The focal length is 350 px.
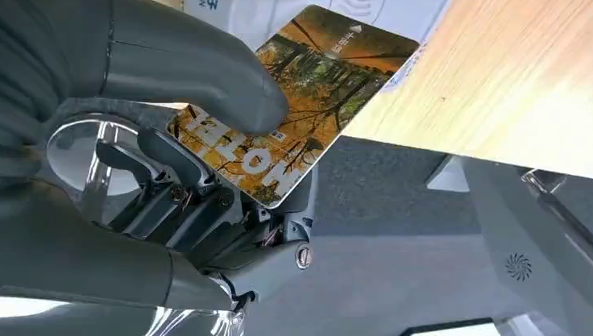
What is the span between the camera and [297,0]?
156 mm

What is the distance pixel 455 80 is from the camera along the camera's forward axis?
247 millimetres

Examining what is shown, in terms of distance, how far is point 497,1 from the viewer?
213mm

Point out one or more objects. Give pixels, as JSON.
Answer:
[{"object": "card", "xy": [303, 93]}]

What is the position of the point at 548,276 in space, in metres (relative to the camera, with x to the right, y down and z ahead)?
(0.827, 0.359, 1.162)

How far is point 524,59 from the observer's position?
250mm

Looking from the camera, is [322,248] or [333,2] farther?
[322,248]

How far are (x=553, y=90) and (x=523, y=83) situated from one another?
0.035 m

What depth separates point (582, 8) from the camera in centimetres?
23.2

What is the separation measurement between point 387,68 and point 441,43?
4.69 inches

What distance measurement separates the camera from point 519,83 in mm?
264

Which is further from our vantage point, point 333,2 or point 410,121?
point 410,121

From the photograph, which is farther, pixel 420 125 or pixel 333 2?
pixel 420 125

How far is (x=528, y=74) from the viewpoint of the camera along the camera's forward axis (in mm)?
261

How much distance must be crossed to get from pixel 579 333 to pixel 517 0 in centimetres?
126.5

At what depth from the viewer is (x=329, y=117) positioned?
121 millimetres

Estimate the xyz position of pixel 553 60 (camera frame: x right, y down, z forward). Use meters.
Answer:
(0.183, -0.077, 0.257)
